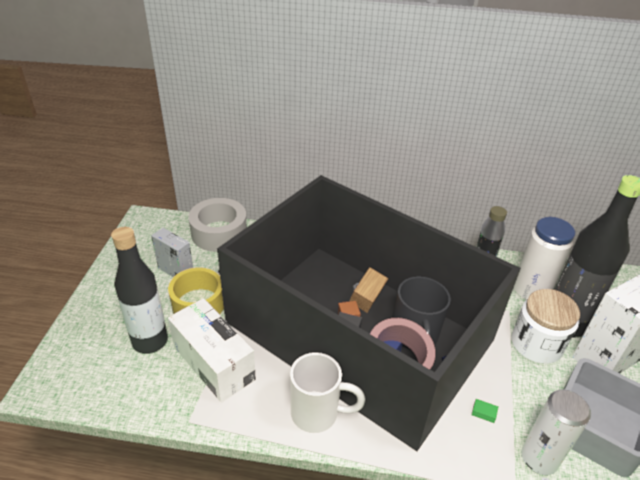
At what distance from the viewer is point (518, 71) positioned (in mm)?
1150

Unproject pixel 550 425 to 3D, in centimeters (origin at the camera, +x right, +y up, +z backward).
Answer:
(29.3, -23.6, -71.4)

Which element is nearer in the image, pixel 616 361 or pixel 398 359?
pixel 398 359

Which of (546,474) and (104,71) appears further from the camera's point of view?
(104,71)

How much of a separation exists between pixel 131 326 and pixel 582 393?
711mm

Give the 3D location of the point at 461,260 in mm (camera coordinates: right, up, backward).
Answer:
(226, -33, -897)

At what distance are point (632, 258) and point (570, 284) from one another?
0.629m

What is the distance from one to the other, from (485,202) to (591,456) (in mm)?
699

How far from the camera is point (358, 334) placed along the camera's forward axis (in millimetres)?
738

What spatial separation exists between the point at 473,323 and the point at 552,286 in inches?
12.75

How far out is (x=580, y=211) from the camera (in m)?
1.345

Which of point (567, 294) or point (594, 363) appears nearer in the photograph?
point (594, 363)

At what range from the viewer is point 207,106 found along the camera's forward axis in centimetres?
130.8

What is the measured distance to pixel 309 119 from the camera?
129.2cm

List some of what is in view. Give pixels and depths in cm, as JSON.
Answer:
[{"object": "block", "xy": [368, 289], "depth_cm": 96.6}, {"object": "jar", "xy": [545, 326], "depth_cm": 87.2}]

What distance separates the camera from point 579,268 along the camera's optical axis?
88.5 centimetres

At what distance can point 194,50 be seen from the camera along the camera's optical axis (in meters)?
1.223

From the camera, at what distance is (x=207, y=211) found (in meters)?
1.144
